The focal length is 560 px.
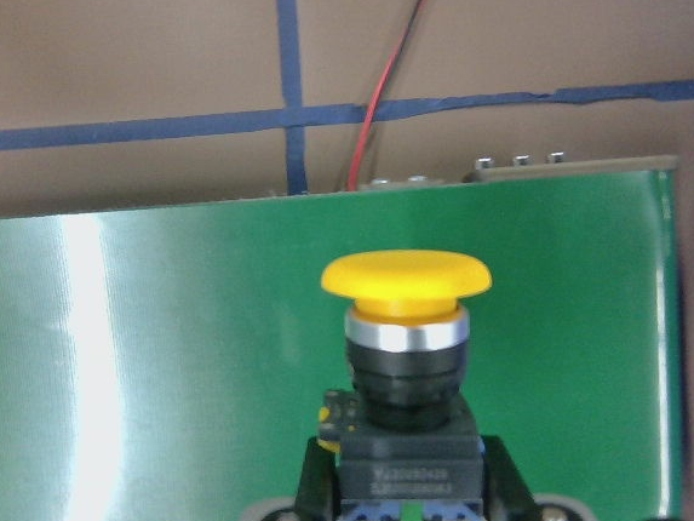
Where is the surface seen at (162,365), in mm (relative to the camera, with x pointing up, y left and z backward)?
(-41, 72, -222)

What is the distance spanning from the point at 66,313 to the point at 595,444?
0.702 feet

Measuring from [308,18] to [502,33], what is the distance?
97mm

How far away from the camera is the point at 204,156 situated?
0.947ft

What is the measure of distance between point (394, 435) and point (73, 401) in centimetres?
15.0

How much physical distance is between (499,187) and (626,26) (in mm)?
139

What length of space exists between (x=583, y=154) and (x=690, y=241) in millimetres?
72

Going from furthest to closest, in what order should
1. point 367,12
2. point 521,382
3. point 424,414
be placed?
1. point 367,12
2. point 521,382
3. point 424,414

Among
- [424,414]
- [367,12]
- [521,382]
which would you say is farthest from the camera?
[367,12]

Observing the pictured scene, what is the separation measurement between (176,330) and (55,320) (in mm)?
47

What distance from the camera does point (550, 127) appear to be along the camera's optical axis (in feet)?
0.93

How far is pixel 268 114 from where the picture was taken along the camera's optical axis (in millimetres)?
287

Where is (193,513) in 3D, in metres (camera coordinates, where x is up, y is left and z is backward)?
(-0.101, 0.061, -0.224)

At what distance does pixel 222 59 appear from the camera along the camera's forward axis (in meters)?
0.29

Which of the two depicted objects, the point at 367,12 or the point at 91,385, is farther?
the point at 367,12

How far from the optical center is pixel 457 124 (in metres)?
0.28

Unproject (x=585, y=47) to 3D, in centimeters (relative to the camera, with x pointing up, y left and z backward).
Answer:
(10.7, -12.0, -28.1)

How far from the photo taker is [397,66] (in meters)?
0.28

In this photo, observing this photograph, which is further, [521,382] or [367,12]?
[367,12]

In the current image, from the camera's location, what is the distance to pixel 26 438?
0.739 ft

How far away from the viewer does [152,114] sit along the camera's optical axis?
0.29 metres

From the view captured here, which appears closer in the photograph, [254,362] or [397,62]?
[254,362]

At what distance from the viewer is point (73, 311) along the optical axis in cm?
22.2
